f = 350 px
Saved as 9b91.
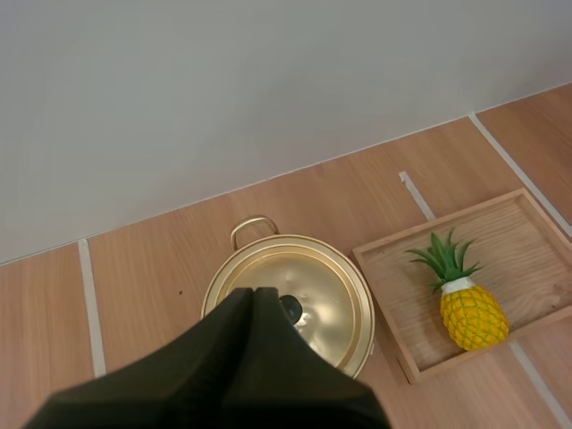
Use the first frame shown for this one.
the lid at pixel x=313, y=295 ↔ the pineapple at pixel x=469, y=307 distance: 16 centimetres
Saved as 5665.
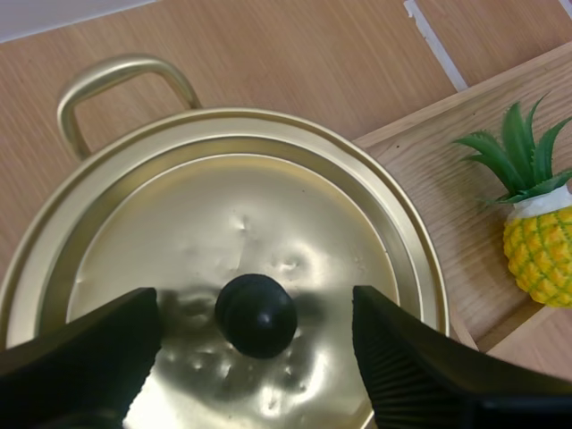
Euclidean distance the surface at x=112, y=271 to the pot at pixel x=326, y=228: 9 centimetres
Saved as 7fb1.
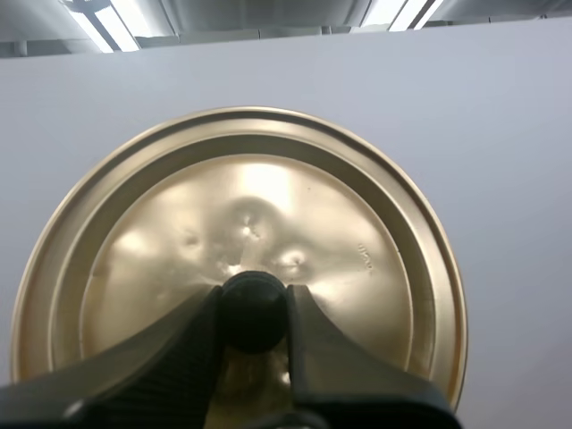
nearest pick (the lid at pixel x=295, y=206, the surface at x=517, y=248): the lid at pixel x=295, y=206
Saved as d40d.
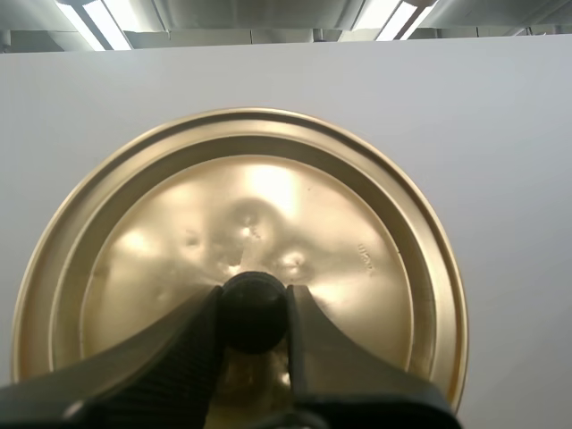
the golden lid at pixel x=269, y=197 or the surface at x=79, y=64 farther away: the surface at x=79, y=64
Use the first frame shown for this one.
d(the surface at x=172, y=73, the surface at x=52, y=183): 18 centimetres
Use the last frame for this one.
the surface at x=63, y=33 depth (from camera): 265 centimetres
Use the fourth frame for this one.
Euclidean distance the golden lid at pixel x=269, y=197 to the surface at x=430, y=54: 39 centimetres
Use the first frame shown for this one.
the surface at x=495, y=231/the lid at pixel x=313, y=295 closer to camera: the lid at pixel x=313, y=295
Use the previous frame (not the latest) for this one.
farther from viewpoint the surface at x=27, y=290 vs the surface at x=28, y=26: the surface at x=28, y=26
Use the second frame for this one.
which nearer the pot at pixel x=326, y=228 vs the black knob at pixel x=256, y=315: the black knob
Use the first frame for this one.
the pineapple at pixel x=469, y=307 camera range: 36 centimetres
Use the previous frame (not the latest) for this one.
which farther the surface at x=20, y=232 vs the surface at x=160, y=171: the surface at x=20, y=232
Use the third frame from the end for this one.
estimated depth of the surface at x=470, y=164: 25 centimetres
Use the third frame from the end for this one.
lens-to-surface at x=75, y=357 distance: 8 centimetres
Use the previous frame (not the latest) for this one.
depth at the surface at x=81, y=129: 40 centimetres
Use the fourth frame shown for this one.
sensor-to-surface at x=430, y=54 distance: 44 centimetres
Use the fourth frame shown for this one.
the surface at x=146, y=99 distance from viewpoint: 40 centimetres
